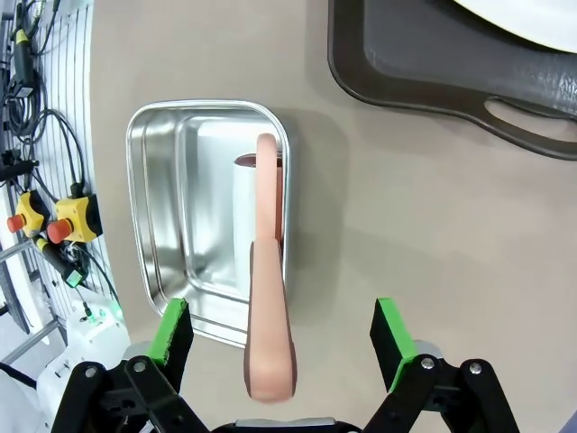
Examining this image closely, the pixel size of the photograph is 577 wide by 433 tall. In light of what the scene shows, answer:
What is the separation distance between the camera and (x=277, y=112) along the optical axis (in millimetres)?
232

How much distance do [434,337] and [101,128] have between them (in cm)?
37.6

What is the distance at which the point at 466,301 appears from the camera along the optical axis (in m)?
0.231

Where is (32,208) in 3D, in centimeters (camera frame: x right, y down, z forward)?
(-57.6, -2.7, 57.3)

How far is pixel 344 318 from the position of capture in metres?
0.272

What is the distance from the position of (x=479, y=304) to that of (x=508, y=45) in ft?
0.642

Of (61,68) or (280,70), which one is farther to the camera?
(61,68)

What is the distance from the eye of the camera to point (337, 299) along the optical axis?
0.267 metres

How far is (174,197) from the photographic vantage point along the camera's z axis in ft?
0.892

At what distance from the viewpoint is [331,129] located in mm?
224

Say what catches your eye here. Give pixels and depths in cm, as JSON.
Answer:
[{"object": "handle", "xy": [269, 299], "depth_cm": 13.3}]

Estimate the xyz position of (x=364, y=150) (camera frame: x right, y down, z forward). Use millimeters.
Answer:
(52, -49, 221)

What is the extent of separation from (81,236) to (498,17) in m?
0.632

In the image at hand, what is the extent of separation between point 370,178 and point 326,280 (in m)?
0.092

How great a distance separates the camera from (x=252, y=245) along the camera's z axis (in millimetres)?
197

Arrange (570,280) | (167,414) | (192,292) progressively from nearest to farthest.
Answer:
1. (167,414)
2. (570,280)
3. (192,292)

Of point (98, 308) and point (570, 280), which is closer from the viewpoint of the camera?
point (570, 280)

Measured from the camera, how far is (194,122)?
0.823ft
